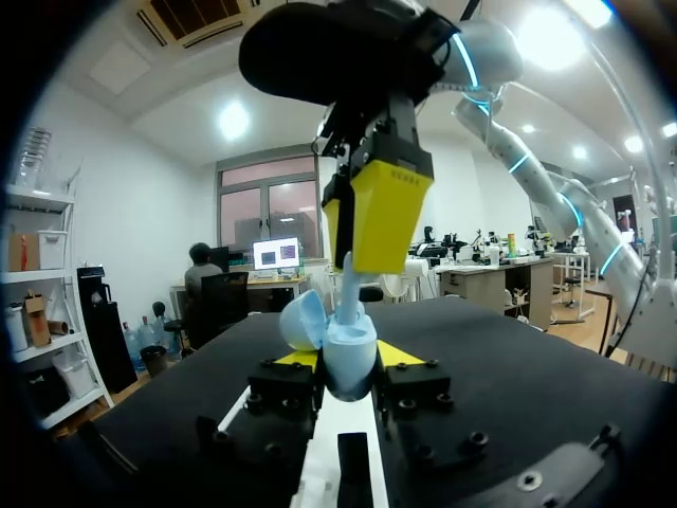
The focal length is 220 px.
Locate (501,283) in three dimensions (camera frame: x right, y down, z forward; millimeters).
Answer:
(1100, 174, 1315)

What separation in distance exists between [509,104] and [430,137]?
1236mm

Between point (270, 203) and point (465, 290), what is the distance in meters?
2.638

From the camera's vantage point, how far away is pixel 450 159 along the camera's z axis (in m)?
2.537

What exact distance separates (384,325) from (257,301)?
2.001m

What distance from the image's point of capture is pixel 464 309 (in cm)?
51.5

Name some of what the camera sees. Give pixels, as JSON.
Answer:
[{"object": "matching earbud", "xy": [346, 284]}, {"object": "pale blue earbud case", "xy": [348, 341]}]

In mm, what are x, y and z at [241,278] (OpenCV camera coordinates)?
(-854, 160, 1635)

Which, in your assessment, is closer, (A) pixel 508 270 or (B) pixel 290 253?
(A) pixel 508 270

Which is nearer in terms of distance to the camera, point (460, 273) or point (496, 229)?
point (460, 273)

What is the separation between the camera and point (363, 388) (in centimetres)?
9.0

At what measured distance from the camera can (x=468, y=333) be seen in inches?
14.20

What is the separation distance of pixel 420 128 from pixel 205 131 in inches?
103.59

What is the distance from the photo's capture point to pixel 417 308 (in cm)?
59.5

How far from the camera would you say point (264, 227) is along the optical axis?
2.900 meters

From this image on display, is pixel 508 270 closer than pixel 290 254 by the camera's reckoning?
Yes

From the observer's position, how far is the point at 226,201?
2.929 meters

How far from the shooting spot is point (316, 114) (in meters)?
2.055
